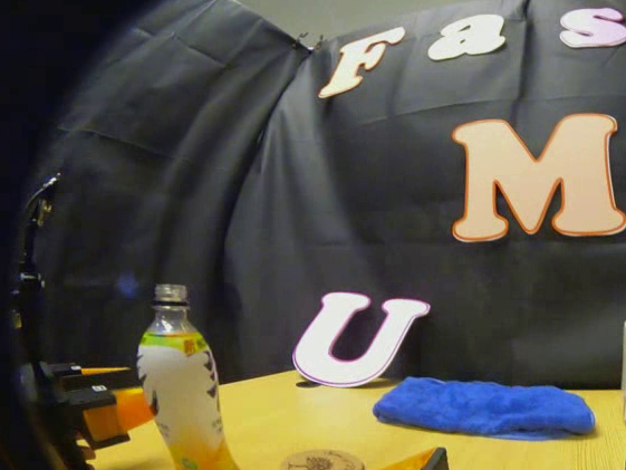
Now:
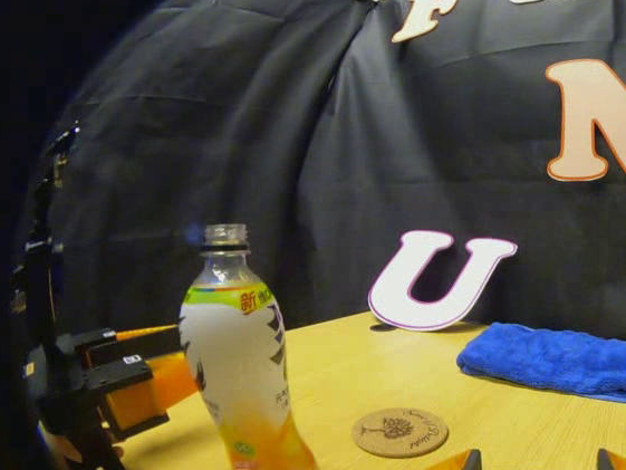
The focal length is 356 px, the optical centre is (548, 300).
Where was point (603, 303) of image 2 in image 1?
[510, 353]
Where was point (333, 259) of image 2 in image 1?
[259, 320]
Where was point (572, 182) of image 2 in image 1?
[476, 242]
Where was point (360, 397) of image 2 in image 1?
[287, 441]
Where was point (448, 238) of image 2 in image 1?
[365, 299]
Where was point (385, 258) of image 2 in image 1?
[307, 319]
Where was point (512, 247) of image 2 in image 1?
[425, 307]
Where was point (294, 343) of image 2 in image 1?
[226, 396]
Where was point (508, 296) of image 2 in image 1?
[424, 355]
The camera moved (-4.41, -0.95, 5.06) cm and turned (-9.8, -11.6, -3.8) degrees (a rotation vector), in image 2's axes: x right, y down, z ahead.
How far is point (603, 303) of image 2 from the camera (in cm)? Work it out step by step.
Same point in image 1: (510, 353)
Lens distortion: too large to triangulate
Depth by eye ≈ 75.5 cm
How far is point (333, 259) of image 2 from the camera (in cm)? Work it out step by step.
Same point in image 1: (259, 320)
Lens distortion: too large to triangulate
Depth by eye ≈ 93.3 cm
